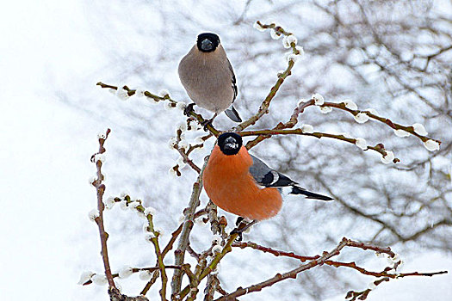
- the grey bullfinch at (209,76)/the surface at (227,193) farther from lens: The grey bullfinch at (209,76)
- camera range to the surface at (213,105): 0.906 m
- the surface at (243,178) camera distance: 0.691 m
